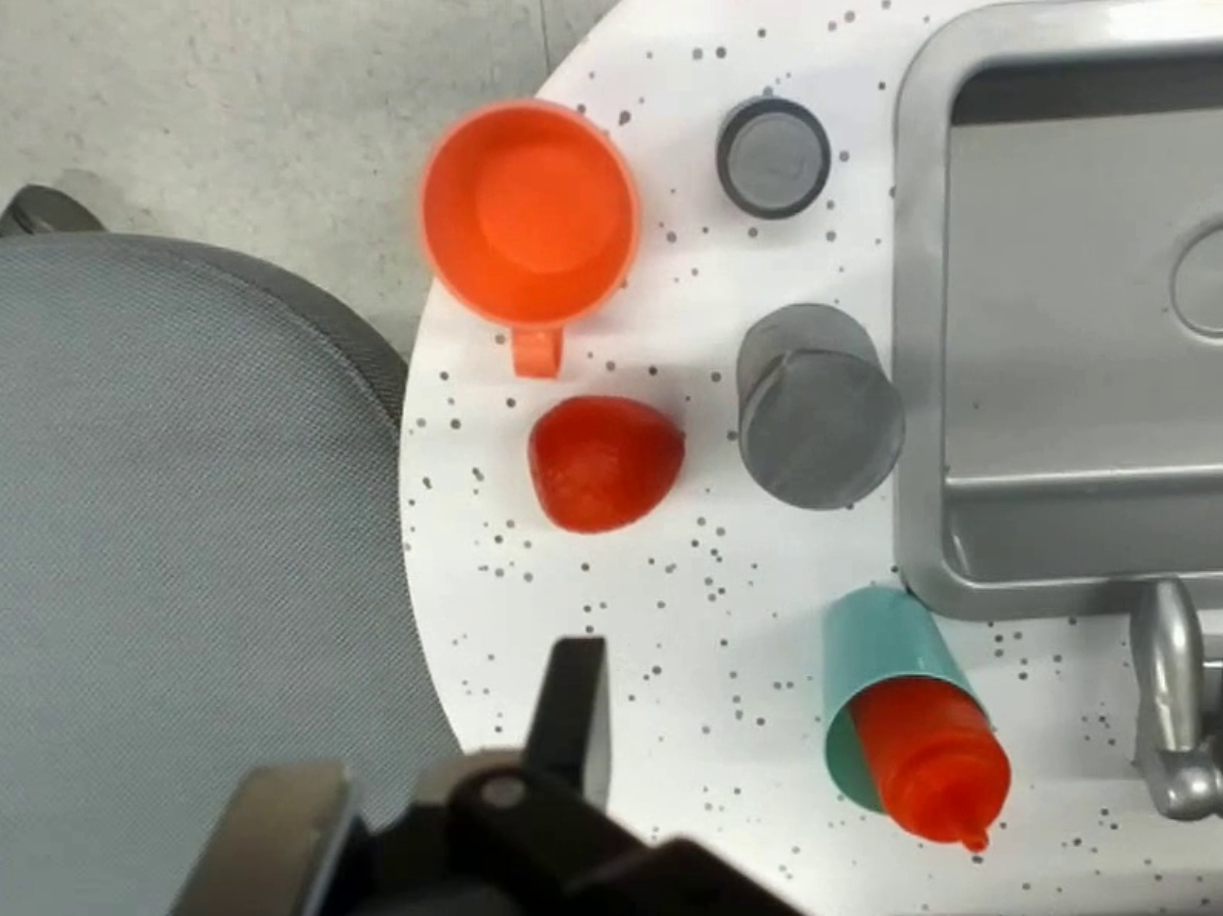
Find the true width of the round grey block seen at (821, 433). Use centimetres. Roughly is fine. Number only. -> 4
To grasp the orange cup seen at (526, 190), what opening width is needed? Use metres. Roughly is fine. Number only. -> 0.06
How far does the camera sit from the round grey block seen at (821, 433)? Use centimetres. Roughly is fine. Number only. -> 28
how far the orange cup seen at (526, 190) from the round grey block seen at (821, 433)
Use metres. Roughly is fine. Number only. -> 0.11
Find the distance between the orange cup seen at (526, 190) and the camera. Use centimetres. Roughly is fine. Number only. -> 32
